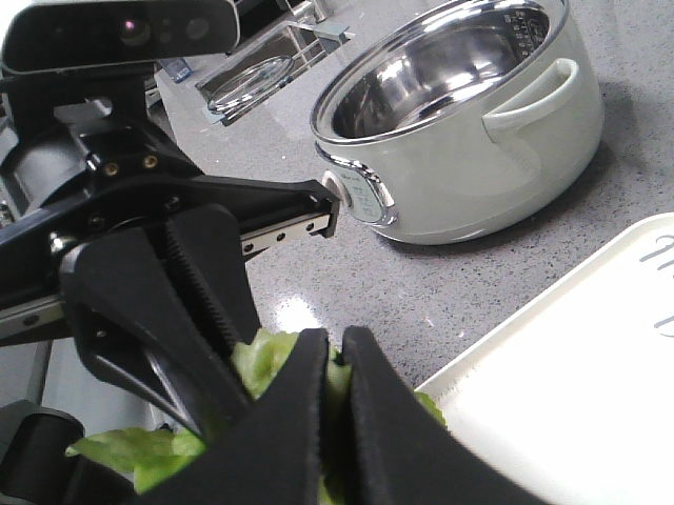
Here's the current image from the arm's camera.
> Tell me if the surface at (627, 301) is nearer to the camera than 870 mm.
yes
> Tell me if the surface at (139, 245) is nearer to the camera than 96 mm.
no
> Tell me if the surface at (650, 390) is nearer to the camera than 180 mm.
no
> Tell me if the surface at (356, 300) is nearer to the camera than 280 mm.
no
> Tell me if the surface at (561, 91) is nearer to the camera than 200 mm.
no
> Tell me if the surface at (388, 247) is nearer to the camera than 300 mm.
no
